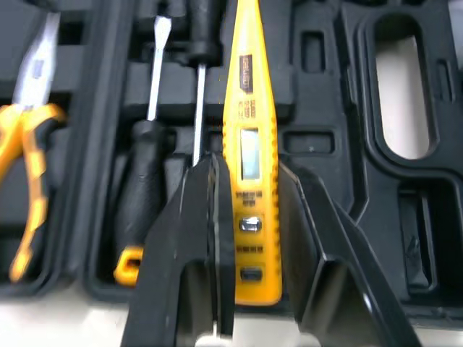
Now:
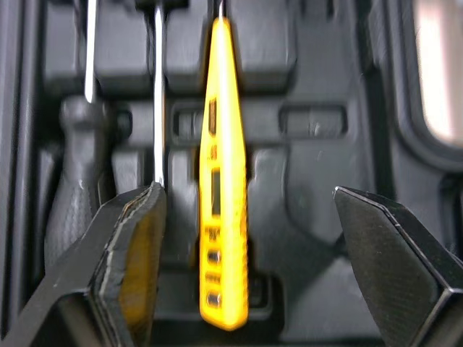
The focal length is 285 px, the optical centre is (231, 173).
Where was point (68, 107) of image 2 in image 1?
[137, 125]
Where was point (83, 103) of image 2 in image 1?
[148, 123]
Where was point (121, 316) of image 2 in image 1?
on the gripper
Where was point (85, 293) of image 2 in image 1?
on the gripper
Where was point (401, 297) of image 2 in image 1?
on the gripper
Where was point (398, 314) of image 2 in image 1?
on the gripper
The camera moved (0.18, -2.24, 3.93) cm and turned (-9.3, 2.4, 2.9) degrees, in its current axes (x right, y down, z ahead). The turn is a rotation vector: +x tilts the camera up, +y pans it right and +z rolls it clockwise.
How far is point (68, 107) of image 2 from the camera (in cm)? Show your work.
In image 1: (137, 125)
Lens distortion: small
Without the rotation = (137, 125) rotated by (9.3, -2.4, -2.9) degrees = (116, 80)
Disparity in x = 116 - 68 = 48 px
Pixels from centre = 116 - 231 = -115 px
Depth = (focal length * move right - pixels from centre * move ahead) / disparity = (285 * 0.18 - (-115) * 3.93) / 48 = (51.3 - (-451.95)) / 48 = 503.25 / 48 = 10.5 cm
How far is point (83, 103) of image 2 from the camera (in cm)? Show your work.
In image 1: (148, 123)
Lens distortion: small
Without the rotation = (148, 123) rotated by (9.3, -2.4, -2.9) degrees = (127, 77)
Disparity in x = 127 - 83 = 44 px
Pixels from centre = 127 - 231 = -104 px
Depth = (focal length * move right - pixels from centre * move ahead) / disparity = (285 * 0.18 - (-104) * 3.93) / 44 = (51.3 - (-408.72)) / 44 = 460.02 / 44 = 10.5 cm
